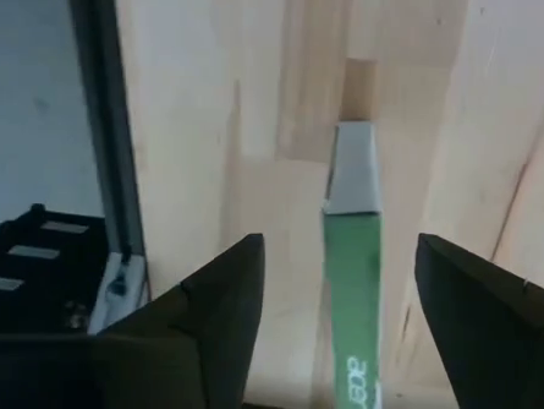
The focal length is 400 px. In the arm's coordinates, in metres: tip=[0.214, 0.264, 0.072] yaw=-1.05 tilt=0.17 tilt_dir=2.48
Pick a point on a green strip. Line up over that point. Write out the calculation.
Green strip: pixel (351, 276)
Spot straight below the gripper: (345, 253)
Offset right in the image ≈ 0.002 m
Offset up in the image ≈ -0.007 m
Image right, in the arm's axes = (cos(yaw), sin(yaw)) = (cos(-1.05), sin(-1.05)) = (0.498, -0.867)
Image up, in the arm's axes = (-sin(yaw), cos(yaw)) = (0.867, 0.498)
Move = offset right * image right + offset up * image up = 0.002 * (0.498, -0.867) + (-0.007) * (0.867, 0.498) = (-0.005, -0.005) m
Target = tip + move = (0.214, 0.264) + (-0.005, -0.005) = (0.209, 0.259) m
Distance to move = sqrt((-0.005)^2 + (-0.005)^2) = 0.007 m
Lined up to begin with (within 0.02 m)? 0.007 < 0.02, so yes
